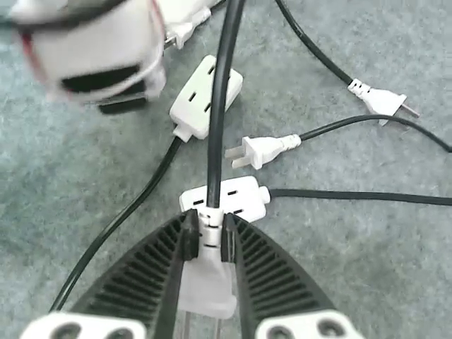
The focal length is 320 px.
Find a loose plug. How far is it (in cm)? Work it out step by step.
Position in the image: (263, 150)
Opposite edges: (262, 137), (263, 164)
Span in the image = sqrt((263 - 262)^2 + (164 - 137)^2) = 27 px
True span: about 1.9 cm
Depth = focal length * true span / span in the image = 320 * 1.9 / 27 = 22.5 cm
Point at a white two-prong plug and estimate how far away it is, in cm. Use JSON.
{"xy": [207, 272], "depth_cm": 13.1}
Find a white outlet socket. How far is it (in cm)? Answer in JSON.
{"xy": [233, 199], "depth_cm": 19.3}
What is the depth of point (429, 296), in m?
0.217
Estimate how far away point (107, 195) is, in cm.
21.2
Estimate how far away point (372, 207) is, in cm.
22.7
